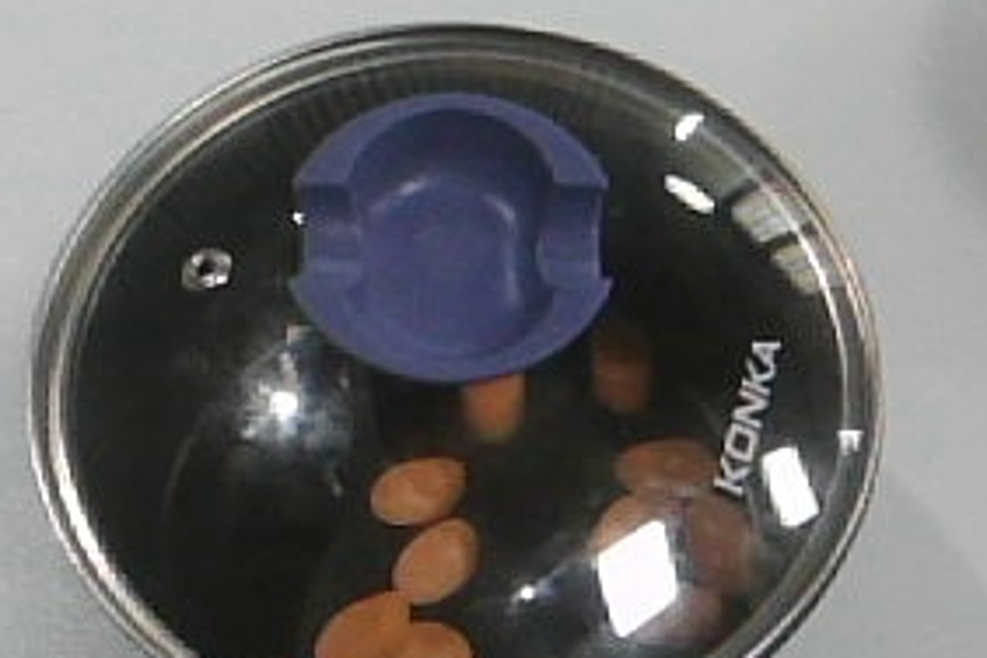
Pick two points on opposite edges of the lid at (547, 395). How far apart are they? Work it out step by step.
Real span ≈ 17.0 cm
Edge pixels: (36, 395), (873, 395)
Apparent span = 873 - 36 = 837 px
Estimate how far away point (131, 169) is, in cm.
36.7
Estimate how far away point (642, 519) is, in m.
0.35
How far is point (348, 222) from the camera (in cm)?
30.6
